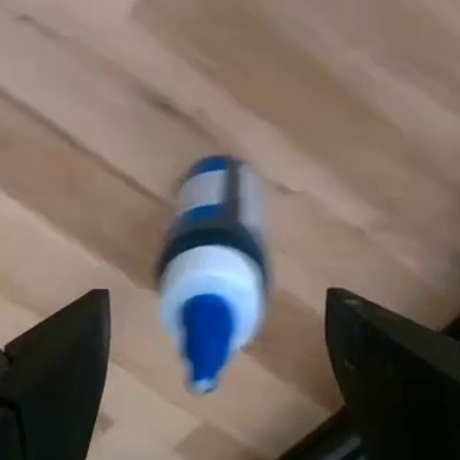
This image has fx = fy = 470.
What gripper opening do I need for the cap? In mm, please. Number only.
11
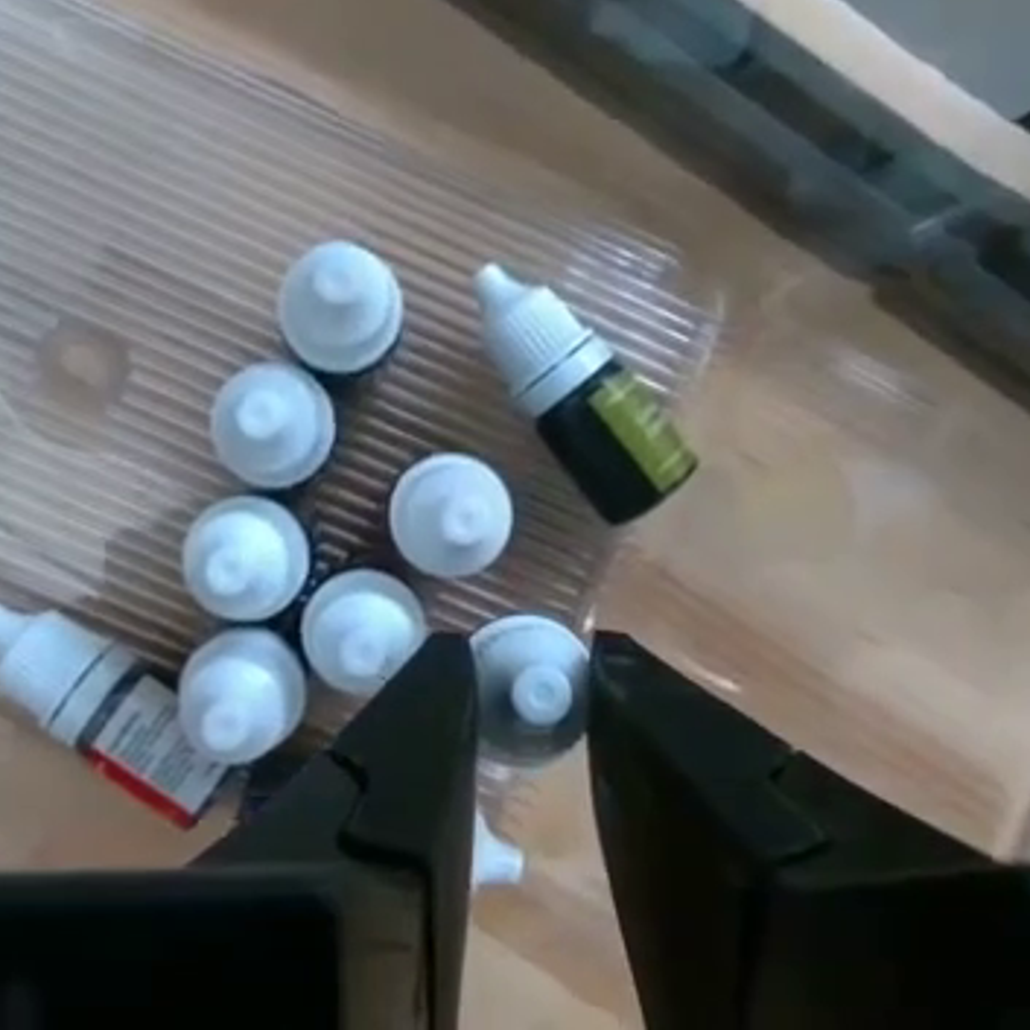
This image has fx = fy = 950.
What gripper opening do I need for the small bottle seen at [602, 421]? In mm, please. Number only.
16
